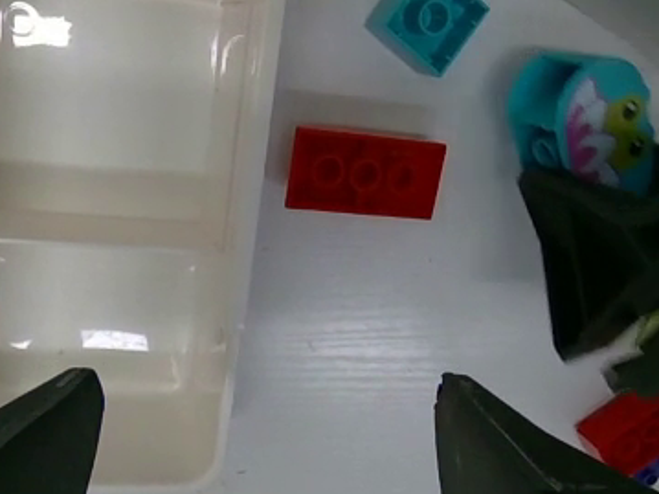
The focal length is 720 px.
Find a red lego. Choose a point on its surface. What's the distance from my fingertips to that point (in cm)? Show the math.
Where the fingertips would meet: at (255, 388), depth ≈ 14.9 cm
Red lego: at (360, 173), depth ≈ 28.7 cm
Ahead = object depth − fingertip depth = 28.7 − 14.9 = 13.8 cm
Right of the fingertips ≈ 3.6 cm
Down from the fingertips ≈ -7.0 cm
Straight-line distance = √(ahead² + right² + down²) = √(13.8² + 3.6² + (-7.0)²) = 15.9 cm
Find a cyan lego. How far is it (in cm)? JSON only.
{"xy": [428, 15], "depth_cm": 27.9}
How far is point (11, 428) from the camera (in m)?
0.109
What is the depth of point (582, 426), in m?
0.389
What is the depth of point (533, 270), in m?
0.348
